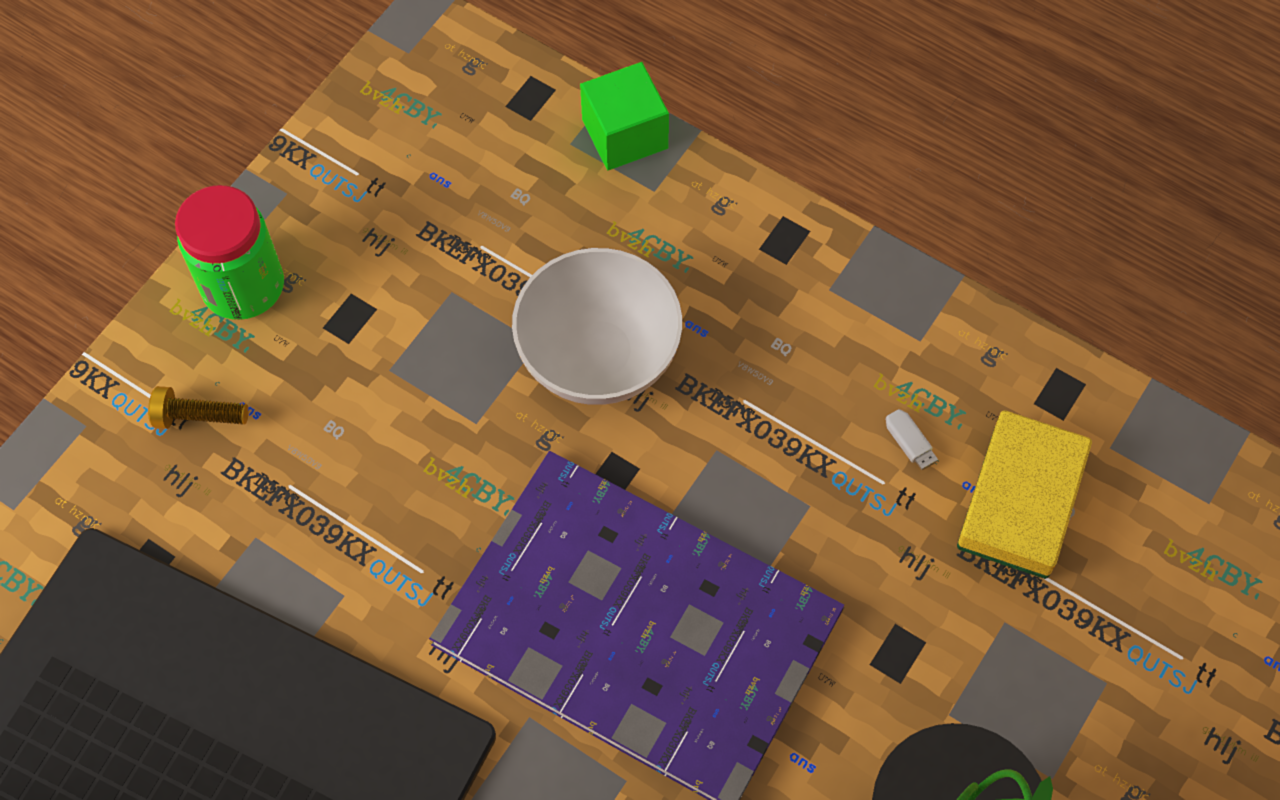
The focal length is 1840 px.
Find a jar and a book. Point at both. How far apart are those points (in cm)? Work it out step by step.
Jar: pixel (229, 252), depth: about 129.7 cm
Book: pixel (638, 628), depth: about 126.5 cm
Difference in the image plane: about 38.8 cm
Depth difference = 129.7 - 126.5 = 3.2 cm
Total distance = sqrt(difference in the image plane^2 + depth difference^2) = sqrt(38.8^2 + 3.2^2) = 38.9 cm
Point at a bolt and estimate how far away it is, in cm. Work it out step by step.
Pixel: (191, 409)
Opposite edges: (148, 405), (247, 416)
Span in pixels = sqrt((247 - 148)^2 + (416 - 405)^2) = 100 px
True span: about 7.1 cm
Distance = focal length * true span / span in pixels = 1840 * 7.1 / 100 = 130.6 cm
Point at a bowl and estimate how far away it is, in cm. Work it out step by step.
Pixel: (597, 325)
Opposite edges: (539, 382), (654, 268)
Span in pixels = sqrt((654 - 539)^2 + (382 - 268)^2) = 162 px
True span: about 11.9 cm
Distance = focal length * true span / span in pixels = 1840 * 11.9 / 162 = 135.2 cm
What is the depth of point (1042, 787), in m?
0.911
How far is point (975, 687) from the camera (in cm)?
126.2
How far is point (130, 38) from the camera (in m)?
2.476
